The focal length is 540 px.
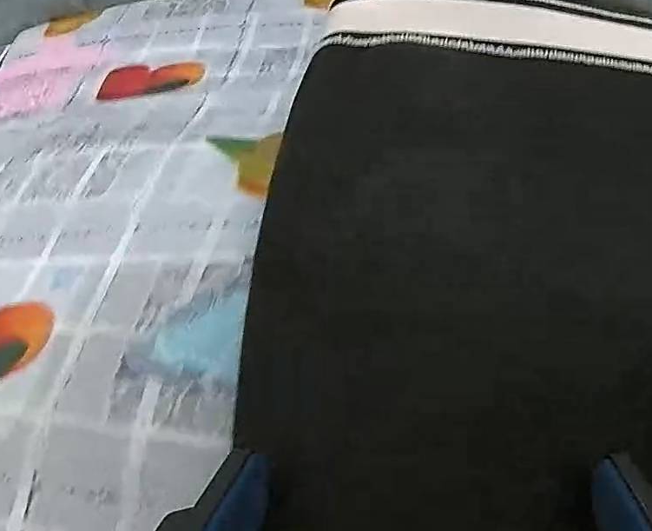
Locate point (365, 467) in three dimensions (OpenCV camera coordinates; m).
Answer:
(0.008, 0.047, 0.119)

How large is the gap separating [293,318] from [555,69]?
169 millimetres

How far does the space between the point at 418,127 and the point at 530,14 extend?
120 mm

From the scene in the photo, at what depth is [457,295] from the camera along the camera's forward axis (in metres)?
0.14

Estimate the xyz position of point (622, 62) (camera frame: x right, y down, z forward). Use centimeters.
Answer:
(14.0, -10.5, 22.2)

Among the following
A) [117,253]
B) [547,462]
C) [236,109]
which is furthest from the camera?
[236,109]

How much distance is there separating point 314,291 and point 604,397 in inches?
3.35

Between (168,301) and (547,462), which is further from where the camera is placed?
(168,301)

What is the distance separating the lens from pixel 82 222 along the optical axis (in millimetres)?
235

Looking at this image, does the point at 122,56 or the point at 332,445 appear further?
the point at 122,56

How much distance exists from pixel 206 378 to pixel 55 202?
0.494ft

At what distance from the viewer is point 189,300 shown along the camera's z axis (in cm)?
19.1

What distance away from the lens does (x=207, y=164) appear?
256 mm

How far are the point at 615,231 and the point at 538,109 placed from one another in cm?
6.9

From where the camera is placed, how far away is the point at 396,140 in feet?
0.64

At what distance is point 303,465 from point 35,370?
0.12 meters

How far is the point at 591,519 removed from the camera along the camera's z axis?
4.05 inches

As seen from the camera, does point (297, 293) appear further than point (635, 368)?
Yes

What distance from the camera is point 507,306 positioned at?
140 millimetres

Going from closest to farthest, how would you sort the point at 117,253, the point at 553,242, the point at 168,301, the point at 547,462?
1. the point at 547,462
2. the point at 553,242
3. the point at 168,301
4. the point at 117,253

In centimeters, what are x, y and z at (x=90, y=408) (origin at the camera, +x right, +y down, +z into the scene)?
(-7.9, 4.4, 16.0)

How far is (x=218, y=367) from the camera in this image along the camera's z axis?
0.552 feet

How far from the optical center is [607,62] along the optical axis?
222 millimetres
